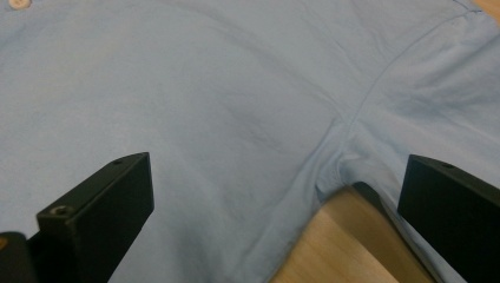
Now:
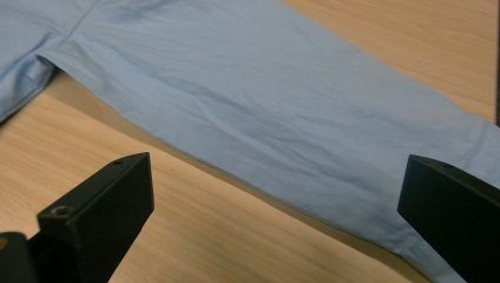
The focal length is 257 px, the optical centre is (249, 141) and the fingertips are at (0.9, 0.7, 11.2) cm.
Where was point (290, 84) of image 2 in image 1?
out of view
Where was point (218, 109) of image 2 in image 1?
out of view
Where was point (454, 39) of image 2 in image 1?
out of view
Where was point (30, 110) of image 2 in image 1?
[309, 235]
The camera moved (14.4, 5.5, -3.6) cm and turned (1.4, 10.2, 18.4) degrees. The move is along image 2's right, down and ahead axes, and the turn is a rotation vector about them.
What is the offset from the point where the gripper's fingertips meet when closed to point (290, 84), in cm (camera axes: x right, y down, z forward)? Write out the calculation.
Match in image 1: out of view, so can't triangulate
Depth ≈ 16.8 cm
Right of the camera = (x - centre x) * depth / focal length = (290 - 249) * 16.8 / 257 = 2.7 cm
Down from the camera = (y - centre y) * depth / focal length = (84 - 141) * 16.8 / 257 = -3.7 cm
From the fingertips = (right, down, depth) - fingertips = (2.7, -3.7, 16.8) - (0.9, 0.7, 11.2) = (1.8, -4.4, 5.6) cm
Between the fingers? no
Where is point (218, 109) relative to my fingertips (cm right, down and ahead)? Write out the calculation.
Match in image 1: out of view, so can't triangulate
Depth ≈ 15.5 cm
Right of the camera = (x - centre x) * depth / focal length = (218 - 249) * 15.5 / 257 = -1.9 cm
Down from the camera = (y - centre y) * depth / focal length = (109 - 141) * 15.5 / 257 = -1.9 cm
From the fingertips = (right, down, depth) - fingertips = (-1.9, -1.9, 15.5) - (0.9, 0.7, 11.2) = (-2.8, -2.6, 4.3) cm
Between the fingers? no
